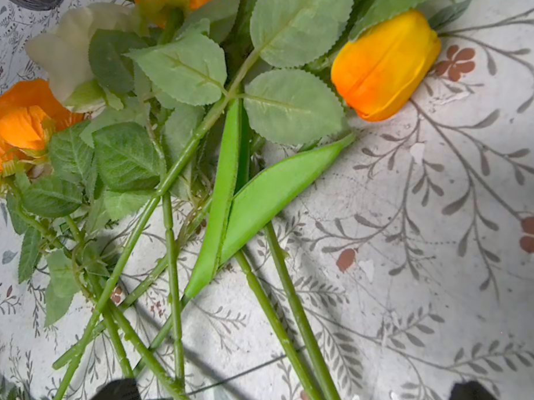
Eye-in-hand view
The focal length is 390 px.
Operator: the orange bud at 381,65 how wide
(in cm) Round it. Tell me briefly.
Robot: Edge to edge, the orange bud at 381,65 spans 3 cm.
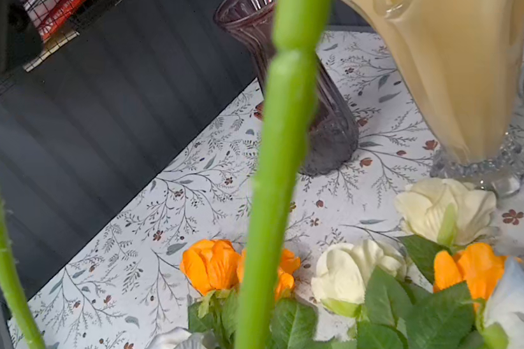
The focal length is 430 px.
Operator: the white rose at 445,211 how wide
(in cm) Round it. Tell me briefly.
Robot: Edge to edge, the white rose at 445,211 spans 6 cm.
